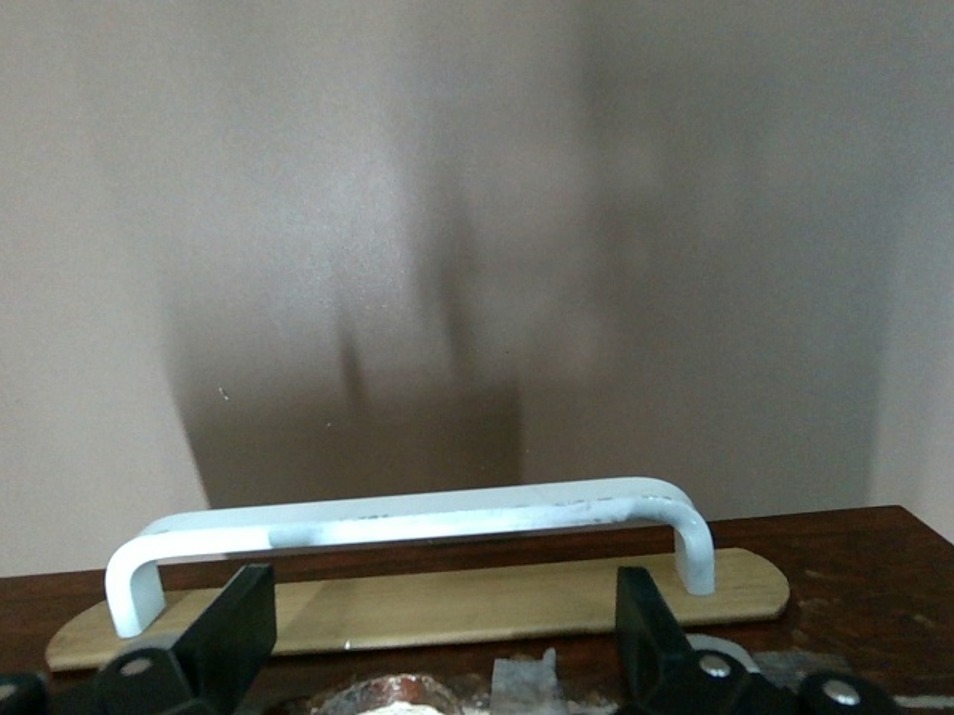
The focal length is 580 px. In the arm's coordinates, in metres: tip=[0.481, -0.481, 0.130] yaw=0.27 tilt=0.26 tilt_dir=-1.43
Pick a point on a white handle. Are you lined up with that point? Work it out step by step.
White handle: at (404, 525)
Spot straight below the gripper: (445, 582)
Gap right in the image ≈ -0.010 m
Gap up in the image ≈ 0.025 m
Image right, in the arm's axes = (cos(yaw), sin(yaw)) = (cos(0.27), sin(0.27)) = (0.964, 0.267)
Image up, in the arm's axes = (-sin(yaw), cos(yaw)) = (-0.267, 0.964)
Move = gap right × image right + gap up × image up = -0.010 × (0.964, 0.267) + 0.025 × (-0.267, 0.964) = (-0.016, 0.021) m
Goal = tip + move = (0.481, -0.481) + (-0.016, 0.021) = (0.465, -0.460) m
Distance to move = √((-0.016)² + 0.021²) = 0.026 m
Lined up (within 0.02 m)? 0.026 ≥ 0.02, so no
